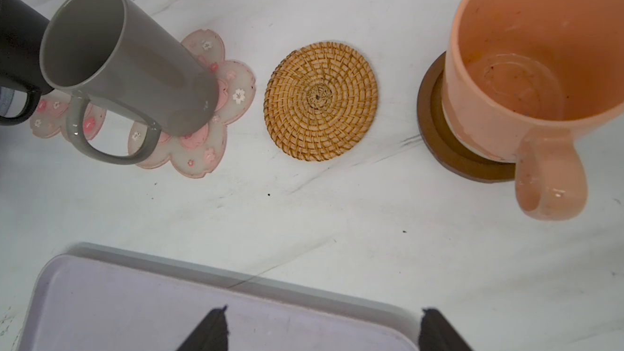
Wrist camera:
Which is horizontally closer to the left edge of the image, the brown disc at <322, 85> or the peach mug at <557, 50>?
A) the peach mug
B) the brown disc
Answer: B
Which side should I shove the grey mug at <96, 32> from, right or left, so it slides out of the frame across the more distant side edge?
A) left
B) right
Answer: A
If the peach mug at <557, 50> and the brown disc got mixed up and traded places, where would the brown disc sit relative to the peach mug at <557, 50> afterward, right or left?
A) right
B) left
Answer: A
